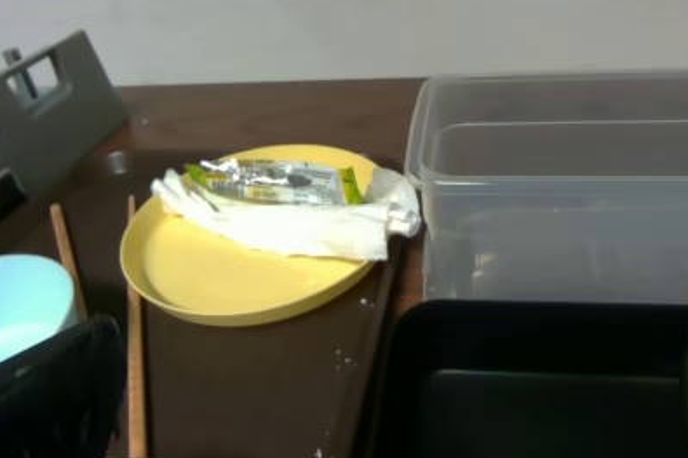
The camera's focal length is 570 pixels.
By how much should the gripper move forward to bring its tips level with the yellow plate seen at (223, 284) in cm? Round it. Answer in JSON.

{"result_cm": 22}

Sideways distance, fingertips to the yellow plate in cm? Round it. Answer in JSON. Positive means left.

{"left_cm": 11}

